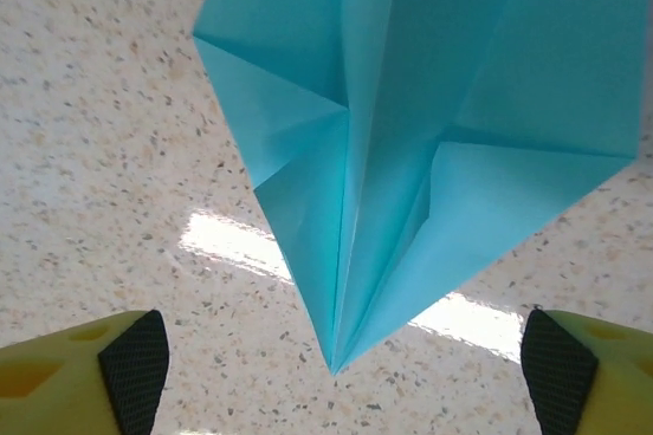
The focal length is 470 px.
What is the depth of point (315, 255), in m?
0.150
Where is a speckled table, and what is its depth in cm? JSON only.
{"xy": [77, 110], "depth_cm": 19.3}
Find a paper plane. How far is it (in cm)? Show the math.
Position in the image: (431, 75)
Edges: (227, 124), (639, 124)
Size in the image = 639 - 227 = 412 px
Real size ≈ 11.7 cm
Depth = focal length · real size / size in the image = 470 · 11.7 / 412 = 13.3 cm
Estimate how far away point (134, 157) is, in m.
0.190
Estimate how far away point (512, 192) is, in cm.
13.8
